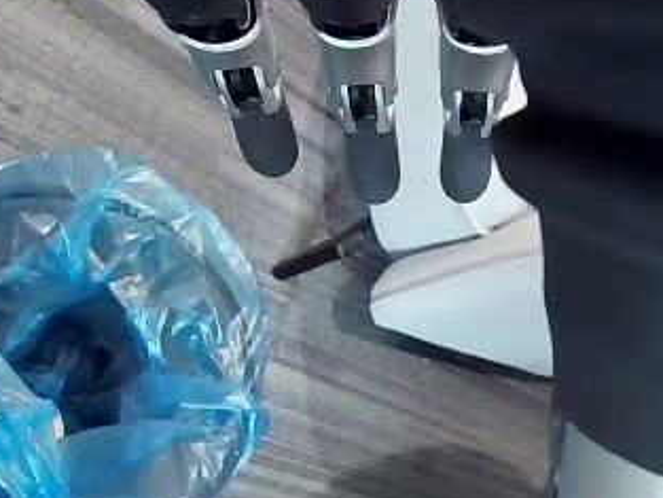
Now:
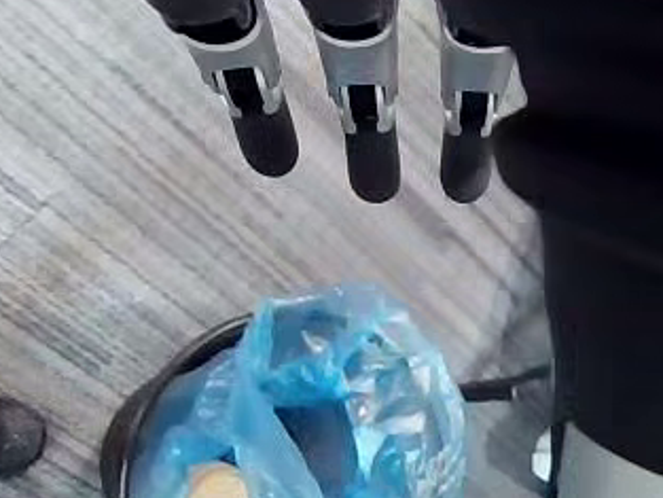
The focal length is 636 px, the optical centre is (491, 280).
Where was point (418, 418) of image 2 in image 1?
[199, 283]
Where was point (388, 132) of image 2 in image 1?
on the gripper
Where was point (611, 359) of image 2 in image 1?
on the gripper
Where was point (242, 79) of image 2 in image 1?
on the gripper
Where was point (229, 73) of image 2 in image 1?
on the gripper
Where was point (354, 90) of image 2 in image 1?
on the gripper
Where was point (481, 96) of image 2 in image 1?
on the gripper
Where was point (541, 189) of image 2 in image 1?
on the gripper
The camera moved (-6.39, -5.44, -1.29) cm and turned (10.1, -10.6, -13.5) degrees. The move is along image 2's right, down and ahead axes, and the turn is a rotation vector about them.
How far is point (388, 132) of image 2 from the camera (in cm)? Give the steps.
In image 1: it moves with the camera, so can't triangulate
Depth ≈ 17.5 cm
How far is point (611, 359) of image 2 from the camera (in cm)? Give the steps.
In image 1: it moves with the camera, so can't triangulate
Depth ≈ 6.6 cm
